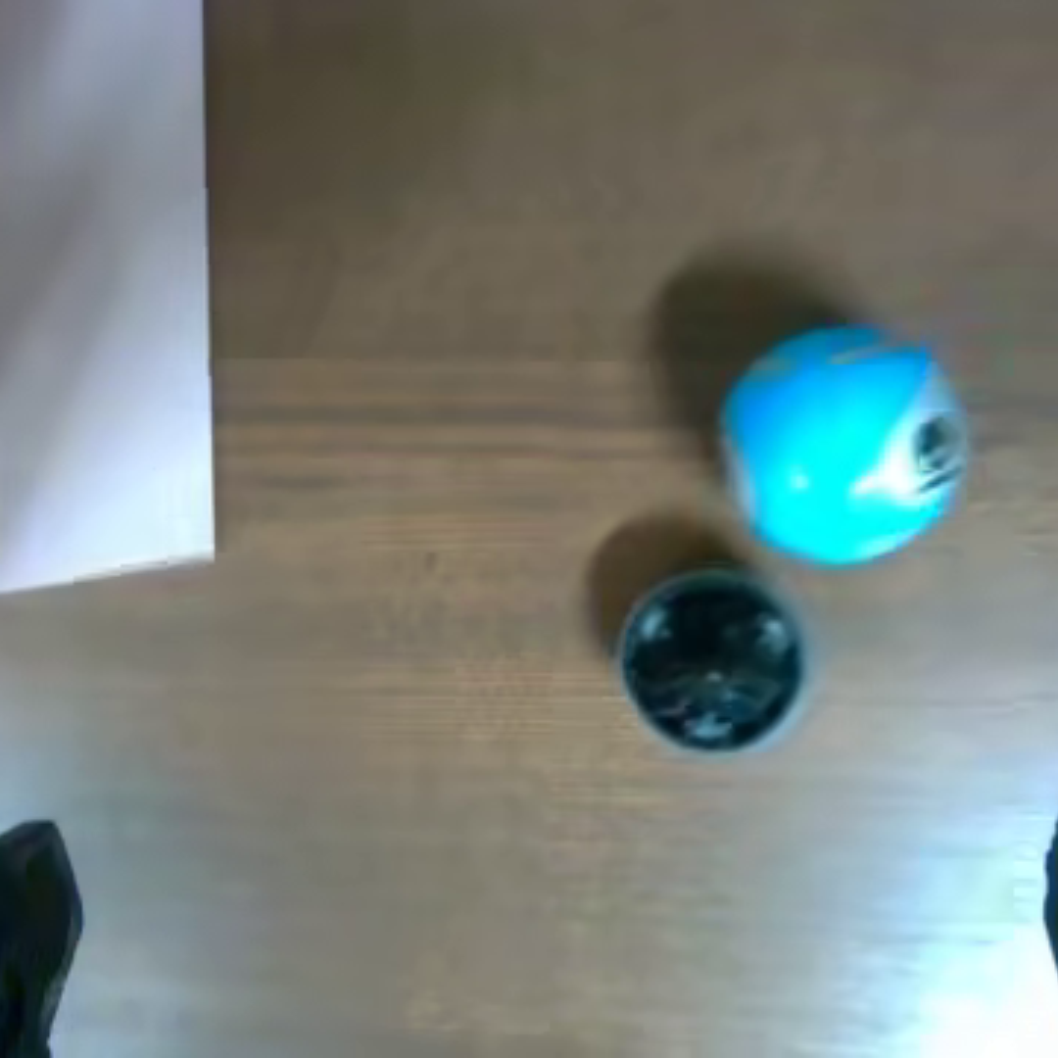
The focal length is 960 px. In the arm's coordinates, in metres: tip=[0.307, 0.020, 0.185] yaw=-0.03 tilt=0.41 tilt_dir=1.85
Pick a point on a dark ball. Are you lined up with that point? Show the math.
Dark ball: at (712, 659)
Where the gripper would land: (620, 629)
Gap right in the picture ≈ 0.025 m
Gap up in the picture ≈ -0.007 m
Picture right, in the arm's axes = (cos(yaw), sin(yaw)) = (cos(-0.03), sin(-0.03)) = (1.000, -0.030)
Picture up, in the arm's axes = (-sin(yaw), cos(yaw)) = (0.030, 1.000)
Move = gap right × picture right + gap up × picture up = 0.025 × (1.000, -0.030) + (-0.007) × (0.030, 1.000) = (0.025, -0.008) m
Target = tip + move = (0.307, 0.020) + (0.025, -0.008) = (0.332, 0.012) m
Distance to move = √(0.025² + (-0.008)²) = 0.026 m
Lined up (within 0.02 m)? 0.026 ≥ 0.02, so no
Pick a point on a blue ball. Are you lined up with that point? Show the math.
Blue ball: at (844, 442)
Where the gripper would land: (620, 629)
Gap right in the picture ≈ 0.054 m
Gap up in the picture ≈ 0.051 m
Picture right, in the arm's axes = (cos(yaw), sin(yaw)) = (cos(-0.03), sin(-0.03)) = (1.000, -0.030)
Picture up, in the arm's axes = (-sin(yaw), cos(yaw)) = (0.030, 1.000)
Move = gap right × picture right + gap up × picture up = 0.054 × (1.000, -0.030) + 0.051 × (0.030, 1.000) = (0.056, 0.049) m
Target = tip + move = (0.307, 0.020) + (0.056, 0.049) = (0.363, 0.069) m
Distance to move = √(0.056² + 0.049²) = 0.074 m
Lined up (within 0.02 m)? 0.074 ≥ 0.02, so no
